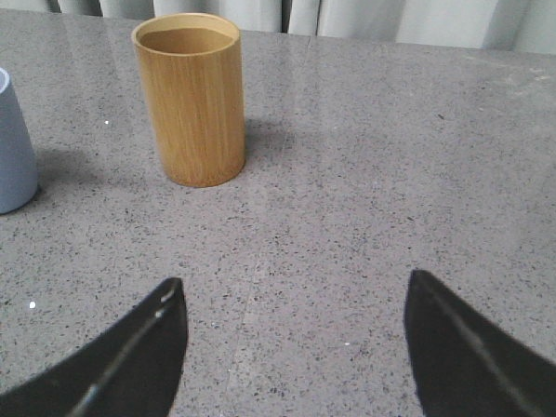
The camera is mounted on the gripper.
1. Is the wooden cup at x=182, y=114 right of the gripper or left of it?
Left.
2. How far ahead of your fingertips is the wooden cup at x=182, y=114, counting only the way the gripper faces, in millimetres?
Approx. 240 mm.
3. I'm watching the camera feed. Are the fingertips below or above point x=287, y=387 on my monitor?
Above.
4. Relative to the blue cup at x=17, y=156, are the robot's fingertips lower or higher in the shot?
Lower.
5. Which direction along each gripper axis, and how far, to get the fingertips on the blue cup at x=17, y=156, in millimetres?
221 mm to the left, then 37 mm down, then 245 mm forward.
